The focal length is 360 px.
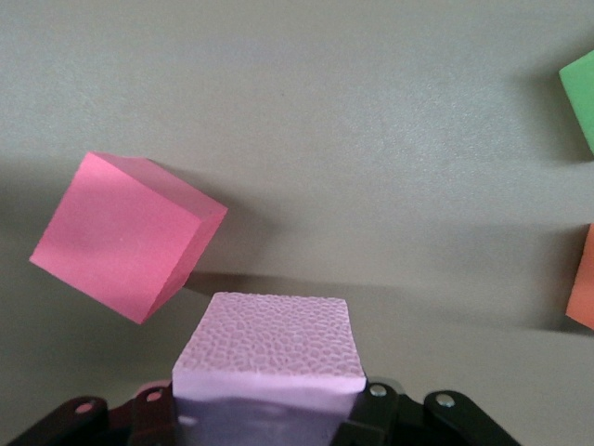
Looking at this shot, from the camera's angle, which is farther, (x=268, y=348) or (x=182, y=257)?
(x=182, y=257)

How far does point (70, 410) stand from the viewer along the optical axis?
0.336 feet

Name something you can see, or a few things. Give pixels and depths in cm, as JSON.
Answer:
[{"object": "pink cube", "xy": [270, 357], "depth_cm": 12.7}]

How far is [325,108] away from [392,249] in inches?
3.73

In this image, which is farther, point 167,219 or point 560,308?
point 560,308

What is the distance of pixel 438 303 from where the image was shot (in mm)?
228

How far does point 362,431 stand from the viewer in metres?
0.087

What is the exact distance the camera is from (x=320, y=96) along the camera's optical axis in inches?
8.27

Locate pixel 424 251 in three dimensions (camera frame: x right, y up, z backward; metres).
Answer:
(0.078, -0.017, -0.223)

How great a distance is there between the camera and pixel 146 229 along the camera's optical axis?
0.529 feet

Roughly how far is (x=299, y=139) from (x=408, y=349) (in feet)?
0.495

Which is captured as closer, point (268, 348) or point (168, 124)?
point (268, 348)

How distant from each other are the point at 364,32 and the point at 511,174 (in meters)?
0.122

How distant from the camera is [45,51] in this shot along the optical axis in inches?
8.11

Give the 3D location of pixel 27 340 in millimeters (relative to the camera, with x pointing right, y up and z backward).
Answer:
(-177, -76, -232)

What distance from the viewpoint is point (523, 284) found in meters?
0.227

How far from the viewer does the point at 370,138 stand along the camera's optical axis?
0.214 meters

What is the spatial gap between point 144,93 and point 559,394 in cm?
32.7
